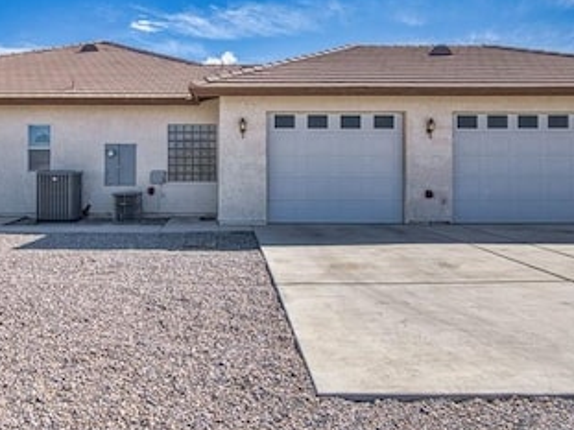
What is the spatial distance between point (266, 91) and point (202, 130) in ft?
7.86

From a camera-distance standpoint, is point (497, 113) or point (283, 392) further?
point (497, 113)

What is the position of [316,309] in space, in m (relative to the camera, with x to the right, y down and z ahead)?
(0.27, 0.91, 5.16)

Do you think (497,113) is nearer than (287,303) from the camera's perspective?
No

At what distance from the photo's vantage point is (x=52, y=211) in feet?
36.1

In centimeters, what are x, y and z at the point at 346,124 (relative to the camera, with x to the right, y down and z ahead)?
(126, -205, 1110)

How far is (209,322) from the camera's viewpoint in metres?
4.70

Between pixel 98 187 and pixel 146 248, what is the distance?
4.47 m

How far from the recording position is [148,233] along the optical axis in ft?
32.0

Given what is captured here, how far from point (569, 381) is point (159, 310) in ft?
11.2

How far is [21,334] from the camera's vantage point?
425 centimetres

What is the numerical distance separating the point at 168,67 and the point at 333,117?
5782mm

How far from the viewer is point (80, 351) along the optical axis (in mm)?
3932

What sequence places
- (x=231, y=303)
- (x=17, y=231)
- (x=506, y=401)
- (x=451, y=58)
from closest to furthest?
(x=506, y=401) < (x=231, y=303) < (x=17, y=231) < (x=451, y=58)

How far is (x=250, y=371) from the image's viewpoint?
3649 millimetres

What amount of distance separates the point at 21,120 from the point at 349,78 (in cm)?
783

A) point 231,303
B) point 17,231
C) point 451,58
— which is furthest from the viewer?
point 451,58

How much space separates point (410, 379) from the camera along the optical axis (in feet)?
11.9

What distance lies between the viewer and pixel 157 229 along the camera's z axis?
33.6 ft

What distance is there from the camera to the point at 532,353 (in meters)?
4.13

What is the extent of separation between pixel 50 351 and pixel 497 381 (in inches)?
128

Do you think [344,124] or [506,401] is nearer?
[506,401]

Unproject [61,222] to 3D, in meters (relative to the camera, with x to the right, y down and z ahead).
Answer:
(-5.08, 0.13, 11.04)
